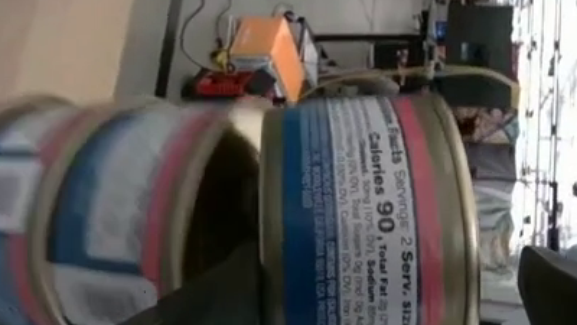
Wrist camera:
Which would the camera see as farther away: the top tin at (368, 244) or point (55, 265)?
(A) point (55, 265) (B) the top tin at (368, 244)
(A)
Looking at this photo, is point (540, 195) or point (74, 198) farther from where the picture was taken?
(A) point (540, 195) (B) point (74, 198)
(A)
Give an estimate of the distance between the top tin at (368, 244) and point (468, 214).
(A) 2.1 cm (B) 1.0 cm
(A)
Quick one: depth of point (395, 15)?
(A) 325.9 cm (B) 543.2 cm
(B)
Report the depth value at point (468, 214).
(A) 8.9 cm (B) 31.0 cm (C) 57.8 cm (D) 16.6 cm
(A)
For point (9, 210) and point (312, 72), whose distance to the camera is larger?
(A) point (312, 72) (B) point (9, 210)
(A)
